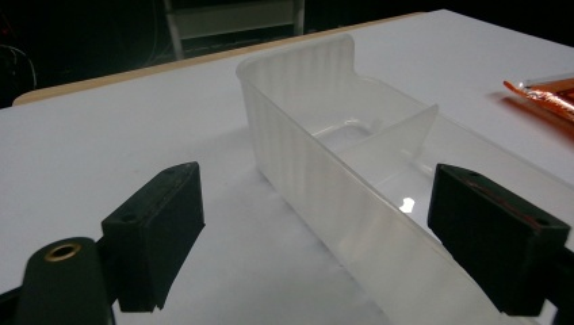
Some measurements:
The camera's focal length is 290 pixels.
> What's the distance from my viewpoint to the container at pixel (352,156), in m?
Close to 0.205m.
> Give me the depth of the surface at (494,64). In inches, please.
Roughly 17.1in.
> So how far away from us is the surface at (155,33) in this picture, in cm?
The depth is 153.9cm.
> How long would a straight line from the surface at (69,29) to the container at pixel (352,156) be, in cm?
My estimate is 170.9cm.
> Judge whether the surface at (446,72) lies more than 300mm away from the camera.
Yes
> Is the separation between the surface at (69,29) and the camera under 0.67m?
No
